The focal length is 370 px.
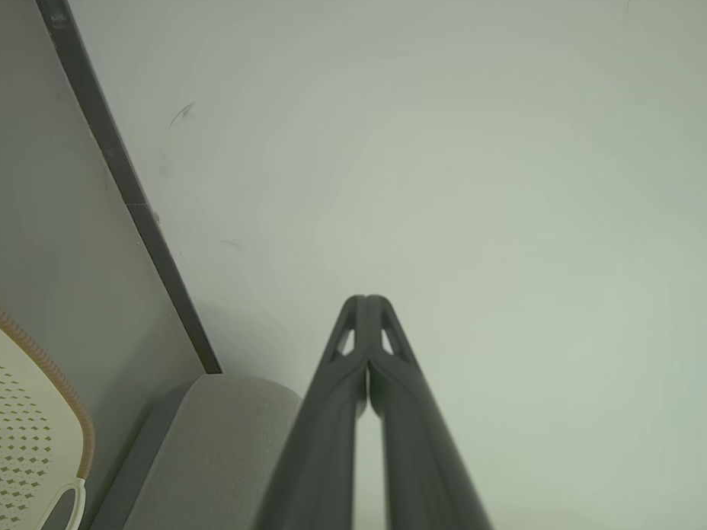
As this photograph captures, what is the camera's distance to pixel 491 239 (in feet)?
1.533

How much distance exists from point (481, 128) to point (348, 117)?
0.496 feet

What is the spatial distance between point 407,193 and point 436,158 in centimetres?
5.3

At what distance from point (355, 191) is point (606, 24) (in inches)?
12.27

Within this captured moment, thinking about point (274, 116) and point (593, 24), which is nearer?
point (593, 24)

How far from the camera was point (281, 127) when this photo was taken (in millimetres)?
449

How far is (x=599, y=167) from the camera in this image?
0.408 m

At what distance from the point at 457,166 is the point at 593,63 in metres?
0.168

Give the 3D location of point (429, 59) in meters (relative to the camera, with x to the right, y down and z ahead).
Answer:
(0.080, -0.217, 0.390)

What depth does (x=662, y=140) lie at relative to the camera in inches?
15.23

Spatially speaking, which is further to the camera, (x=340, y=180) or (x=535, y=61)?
(x=340, y=180)

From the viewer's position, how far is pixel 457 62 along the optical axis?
387mm

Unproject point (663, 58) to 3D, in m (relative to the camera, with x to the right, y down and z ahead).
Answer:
(0.315, -0.212, 0.352)

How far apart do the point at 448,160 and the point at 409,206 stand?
7.2 cm

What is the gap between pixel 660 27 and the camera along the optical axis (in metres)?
0.342

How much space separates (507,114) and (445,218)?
0.135m

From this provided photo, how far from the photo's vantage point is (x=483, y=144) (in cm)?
41.8

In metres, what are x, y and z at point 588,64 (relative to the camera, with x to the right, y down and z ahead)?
(0.242, -0.207, 0.367)

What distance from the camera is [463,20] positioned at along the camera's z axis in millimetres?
369

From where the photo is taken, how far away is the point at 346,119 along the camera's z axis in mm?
432
